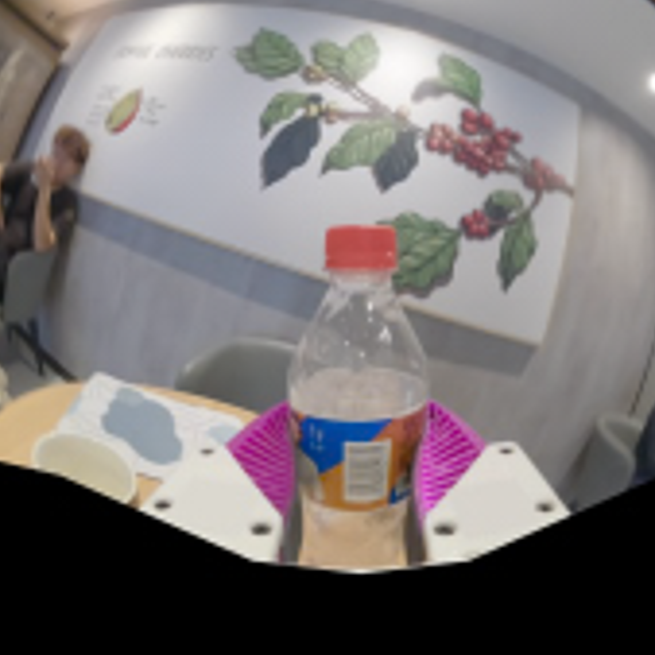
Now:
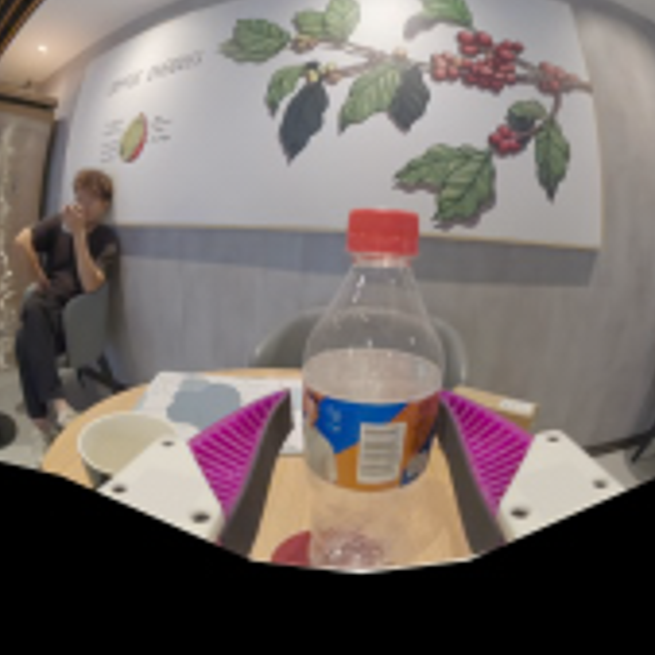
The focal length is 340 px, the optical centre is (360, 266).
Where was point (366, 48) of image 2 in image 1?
[372, 98]
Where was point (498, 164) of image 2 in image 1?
[462, 245]
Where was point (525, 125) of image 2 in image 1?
[499, 214]
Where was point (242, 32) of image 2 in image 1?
[260, 42]
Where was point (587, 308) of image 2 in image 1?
[514, 397]
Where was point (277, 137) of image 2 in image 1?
[259, 159]
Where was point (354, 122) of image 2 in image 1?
[337, 167]
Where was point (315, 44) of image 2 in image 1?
[325, 78]
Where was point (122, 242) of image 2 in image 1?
[81, 211]
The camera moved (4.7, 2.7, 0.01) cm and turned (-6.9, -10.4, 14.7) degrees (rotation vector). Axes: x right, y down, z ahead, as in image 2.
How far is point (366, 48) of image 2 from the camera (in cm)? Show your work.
In image 1: (372, 98)
Lens distortion: too large to triangulate
Depth ≈ 115.8 cm
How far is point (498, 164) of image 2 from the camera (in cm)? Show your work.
In image 1: (462, 245)
Lens distortion: too large to triangulate
Depth ≈ 113.3 cm
